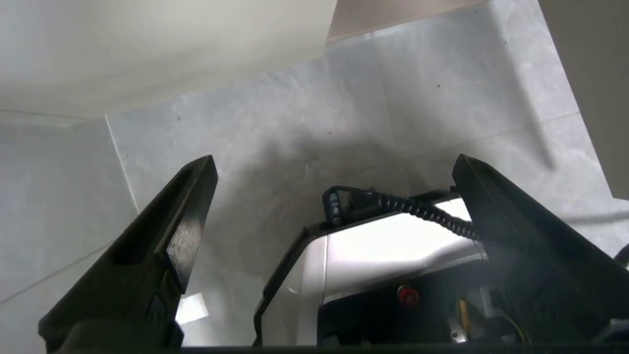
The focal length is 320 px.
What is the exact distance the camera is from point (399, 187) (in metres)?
0.654

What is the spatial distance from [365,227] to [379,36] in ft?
1.199

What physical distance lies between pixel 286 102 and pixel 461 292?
431 millimetres

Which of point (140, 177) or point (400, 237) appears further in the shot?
point (140, 177)

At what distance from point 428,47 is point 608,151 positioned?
1.145ft

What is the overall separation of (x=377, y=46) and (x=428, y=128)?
0.605ft

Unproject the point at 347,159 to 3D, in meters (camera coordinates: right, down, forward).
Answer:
(0.066, -0.042, 0.632)

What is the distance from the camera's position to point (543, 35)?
0.600 meters

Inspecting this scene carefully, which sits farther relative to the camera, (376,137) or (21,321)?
(376,137)

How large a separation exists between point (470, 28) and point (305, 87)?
328mm

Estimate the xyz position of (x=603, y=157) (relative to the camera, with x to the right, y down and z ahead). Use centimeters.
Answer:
(50.0, -4.0, 54.4)

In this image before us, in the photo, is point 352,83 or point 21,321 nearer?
point 21,321

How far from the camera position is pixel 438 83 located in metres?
0.613

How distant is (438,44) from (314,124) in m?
0.276

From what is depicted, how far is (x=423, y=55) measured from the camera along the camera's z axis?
0.599 m

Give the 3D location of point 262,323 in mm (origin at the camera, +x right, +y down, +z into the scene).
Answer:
(-75, 208, 467)

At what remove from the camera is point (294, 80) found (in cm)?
59.2

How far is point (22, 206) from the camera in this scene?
0.387 m

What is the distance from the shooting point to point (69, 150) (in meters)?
0.487

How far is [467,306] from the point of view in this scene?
46.5 cm

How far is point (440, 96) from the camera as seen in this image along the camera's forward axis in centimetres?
61.9
